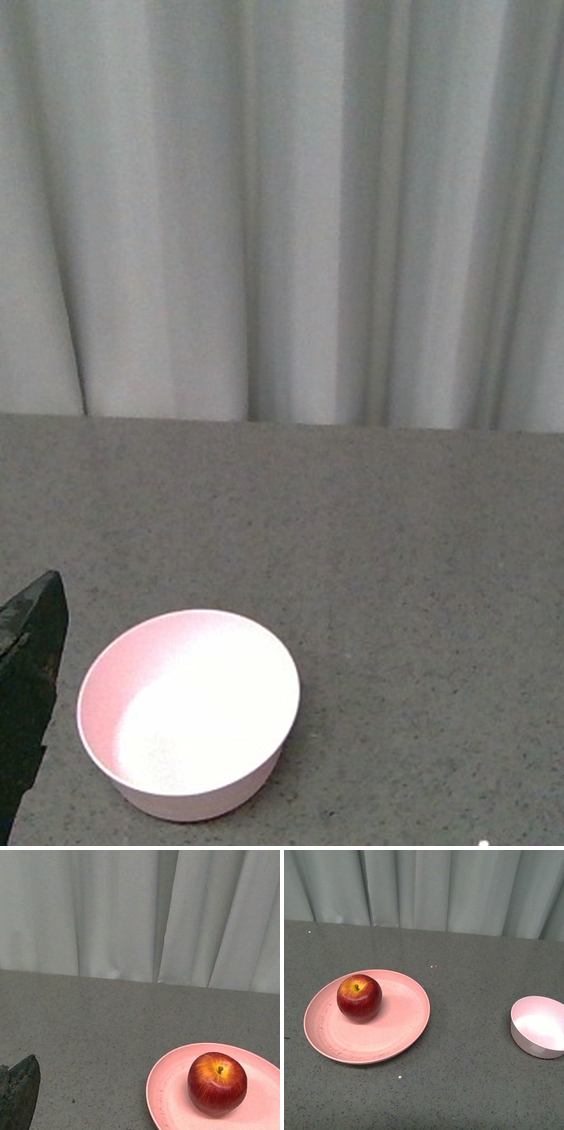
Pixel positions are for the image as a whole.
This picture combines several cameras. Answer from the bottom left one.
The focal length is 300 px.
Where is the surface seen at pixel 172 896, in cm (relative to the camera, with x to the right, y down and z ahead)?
(6.6, -19.2, 64.0)

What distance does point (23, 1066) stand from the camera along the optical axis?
0.09 meters

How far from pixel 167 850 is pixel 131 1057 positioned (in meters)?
0.42

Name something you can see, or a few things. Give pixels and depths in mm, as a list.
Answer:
- apple [216, 1083]: 381 mm

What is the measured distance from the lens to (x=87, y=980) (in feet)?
2.45

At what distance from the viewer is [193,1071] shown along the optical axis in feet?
1.32

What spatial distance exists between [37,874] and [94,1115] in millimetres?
513

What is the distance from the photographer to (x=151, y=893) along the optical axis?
0.65 meters

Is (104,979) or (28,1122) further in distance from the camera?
(104,979)

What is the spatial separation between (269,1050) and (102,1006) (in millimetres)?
341

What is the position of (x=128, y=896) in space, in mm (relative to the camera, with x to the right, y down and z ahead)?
(-25, -199, 661)

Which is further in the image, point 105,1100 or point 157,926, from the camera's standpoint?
point 157,926

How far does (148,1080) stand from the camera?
0.43m

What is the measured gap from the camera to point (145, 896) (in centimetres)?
65.5

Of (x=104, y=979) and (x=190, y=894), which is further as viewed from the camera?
(x=104, y=979)

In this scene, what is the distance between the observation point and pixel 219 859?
24.32 inches

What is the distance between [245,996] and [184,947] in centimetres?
19.1

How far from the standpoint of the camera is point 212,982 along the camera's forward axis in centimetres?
74.0
